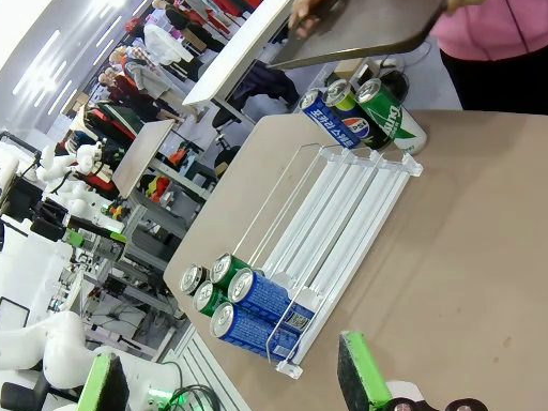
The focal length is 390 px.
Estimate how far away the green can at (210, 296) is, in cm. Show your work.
Actual size ≈ 4.9 cm
Edges: (197, 310), (219, 288)
Apparent size = √((219 - 197)² + (310 - 288)²) = 31 px
Distance from the camera = focal length · actual size / apparent size = 390 · 4.9 / 31 = 61.6 cm
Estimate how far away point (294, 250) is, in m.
0.70
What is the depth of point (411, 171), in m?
0.57
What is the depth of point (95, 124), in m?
4.03
